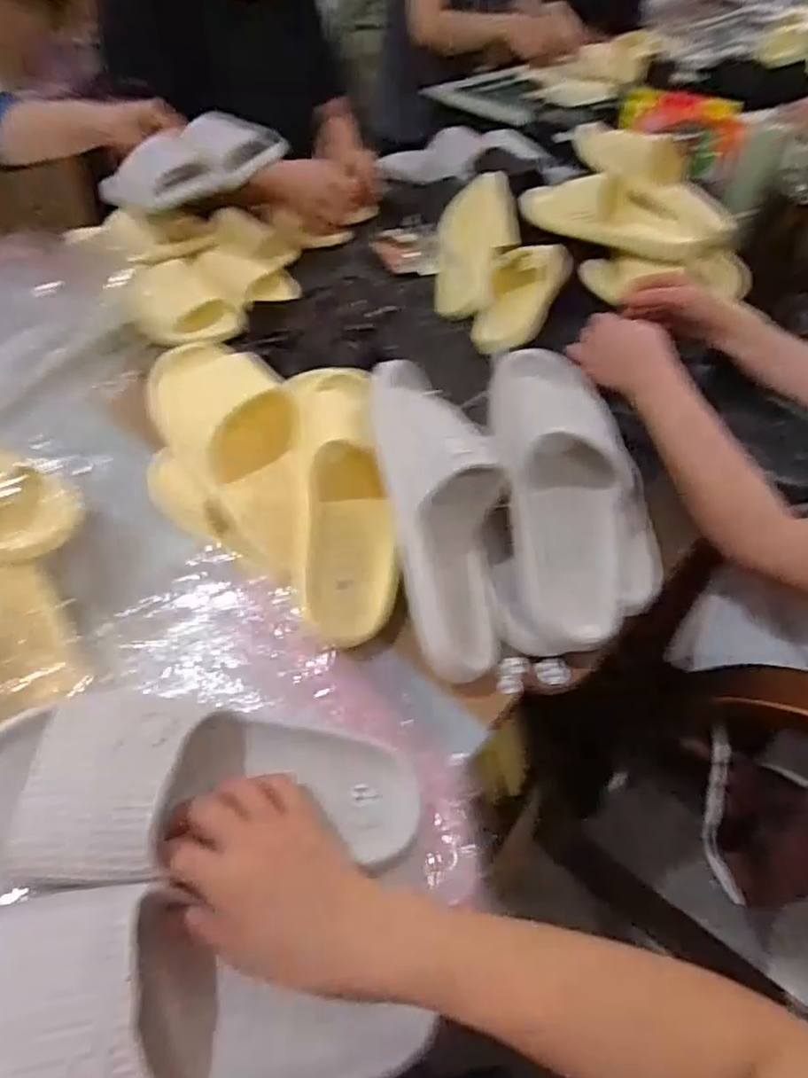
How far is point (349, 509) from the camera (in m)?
0.489
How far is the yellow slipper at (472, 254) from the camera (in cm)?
93.8
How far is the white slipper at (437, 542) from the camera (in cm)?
51.7
